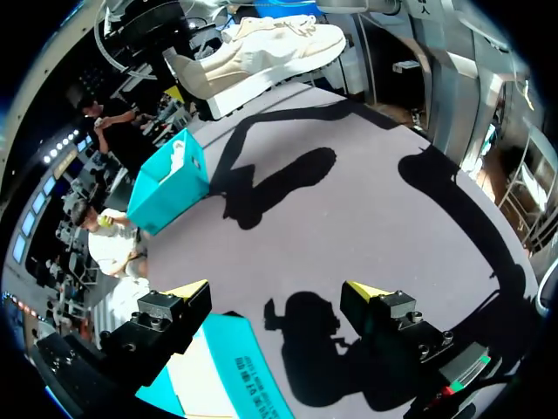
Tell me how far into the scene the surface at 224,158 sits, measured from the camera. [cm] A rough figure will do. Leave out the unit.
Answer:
66
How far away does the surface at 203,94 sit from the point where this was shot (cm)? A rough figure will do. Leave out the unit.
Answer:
19
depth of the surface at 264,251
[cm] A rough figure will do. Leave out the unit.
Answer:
39
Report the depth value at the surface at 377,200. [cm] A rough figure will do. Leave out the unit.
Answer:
36
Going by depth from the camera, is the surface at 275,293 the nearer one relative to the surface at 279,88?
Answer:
Yep
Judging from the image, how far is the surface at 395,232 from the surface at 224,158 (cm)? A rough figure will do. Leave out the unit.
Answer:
61
